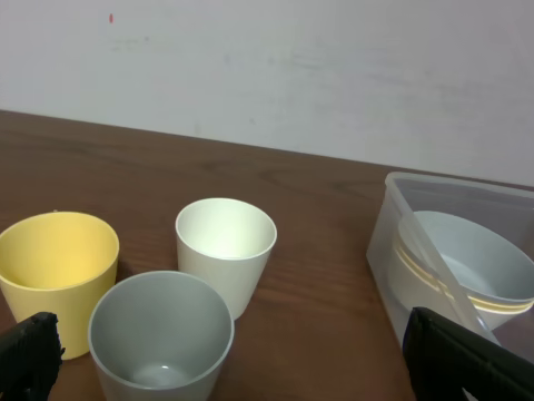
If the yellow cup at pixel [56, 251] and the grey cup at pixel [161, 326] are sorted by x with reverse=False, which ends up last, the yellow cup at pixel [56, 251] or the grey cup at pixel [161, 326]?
the grey cup
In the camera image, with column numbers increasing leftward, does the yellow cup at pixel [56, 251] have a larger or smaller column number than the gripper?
larger
